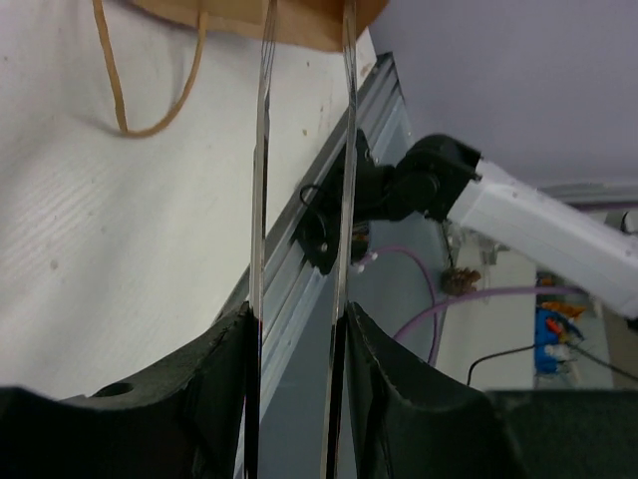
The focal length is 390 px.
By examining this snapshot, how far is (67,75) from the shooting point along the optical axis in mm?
208

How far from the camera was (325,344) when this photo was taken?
17.40 inches

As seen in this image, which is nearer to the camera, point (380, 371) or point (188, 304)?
point (380, 371)

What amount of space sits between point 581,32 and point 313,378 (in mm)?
567

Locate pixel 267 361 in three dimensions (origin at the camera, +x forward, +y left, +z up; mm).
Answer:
(350, 52, -107)

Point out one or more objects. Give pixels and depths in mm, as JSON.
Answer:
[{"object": "loose twine handle", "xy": [119, 95], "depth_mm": 230}]

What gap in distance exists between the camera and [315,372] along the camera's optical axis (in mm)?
422

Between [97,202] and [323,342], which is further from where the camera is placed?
[323,342]

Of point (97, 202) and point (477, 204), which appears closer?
point (97, 202)

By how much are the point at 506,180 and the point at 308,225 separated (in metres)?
0.199

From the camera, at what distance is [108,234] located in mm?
228

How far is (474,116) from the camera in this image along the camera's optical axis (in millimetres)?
655

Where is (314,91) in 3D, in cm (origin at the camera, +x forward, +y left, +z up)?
(43.2, 1.2, 16.8)

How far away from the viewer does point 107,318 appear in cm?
22.7

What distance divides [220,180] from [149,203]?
0.069 meters

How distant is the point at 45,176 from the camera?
19.9 centimetres

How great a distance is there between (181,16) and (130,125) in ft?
0.263

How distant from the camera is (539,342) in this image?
8.703 feet
